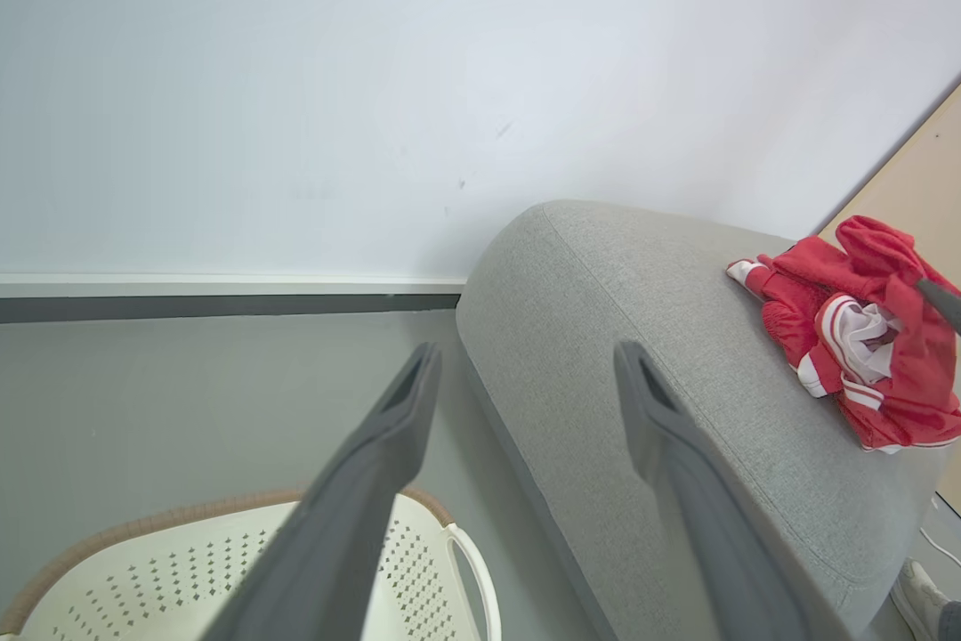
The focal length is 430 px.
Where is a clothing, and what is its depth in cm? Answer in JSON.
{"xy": [866, 339], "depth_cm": 39.8}
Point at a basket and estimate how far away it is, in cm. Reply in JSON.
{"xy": [142, 581], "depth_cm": 32.0}
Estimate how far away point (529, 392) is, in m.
0.508
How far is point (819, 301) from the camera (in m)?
0.445
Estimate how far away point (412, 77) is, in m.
0.491
